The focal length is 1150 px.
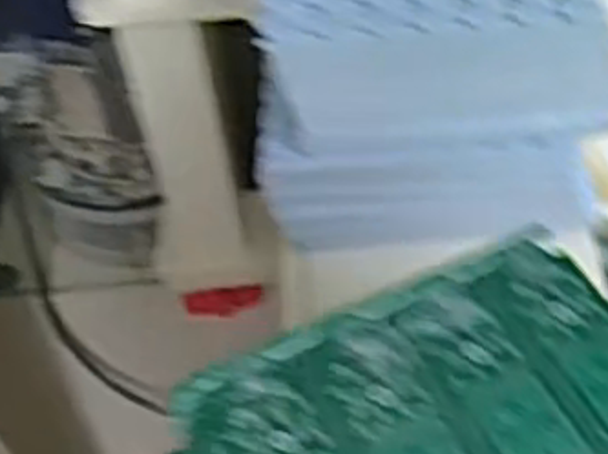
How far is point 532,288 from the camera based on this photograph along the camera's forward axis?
0.343 m

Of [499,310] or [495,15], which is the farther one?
[495,15]

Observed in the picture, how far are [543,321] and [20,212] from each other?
2.549 ft

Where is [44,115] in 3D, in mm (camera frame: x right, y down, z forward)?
(-213, -93, 980)

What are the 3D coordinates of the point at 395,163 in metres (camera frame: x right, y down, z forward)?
(0.042, -0.029, 0.528)

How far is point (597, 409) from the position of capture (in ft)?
1.028

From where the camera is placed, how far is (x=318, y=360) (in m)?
0.334

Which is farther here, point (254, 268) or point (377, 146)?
point (254, 268)

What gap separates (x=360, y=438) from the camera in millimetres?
314

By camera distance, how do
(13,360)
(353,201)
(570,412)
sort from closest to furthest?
(570,412)
(353,201)
(13,360)

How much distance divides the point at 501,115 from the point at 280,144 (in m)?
0.103

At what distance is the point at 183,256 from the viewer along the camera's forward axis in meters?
0.792

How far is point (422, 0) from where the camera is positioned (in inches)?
19.63

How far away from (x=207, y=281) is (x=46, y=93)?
0.255 meters

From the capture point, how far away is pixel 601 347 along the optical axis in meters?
0.327

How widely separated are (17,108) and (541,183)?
569 millimetres

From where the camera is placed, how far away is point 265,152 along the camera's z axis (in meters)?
0.537

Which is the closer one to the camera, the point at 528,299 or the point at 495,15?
the point at 528,299

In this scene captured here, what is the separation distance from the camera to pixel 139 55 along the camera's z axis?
2.144 ft

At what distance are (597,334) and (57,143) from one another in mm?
743

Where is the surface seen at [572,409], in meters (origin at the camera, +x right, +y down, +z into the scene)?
(0.074, 0.051, 0.314)

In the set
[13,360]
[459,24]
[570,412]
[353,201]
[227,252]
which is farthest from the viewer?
[13,360]

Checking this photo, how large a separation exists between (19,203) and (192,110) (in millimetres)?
408
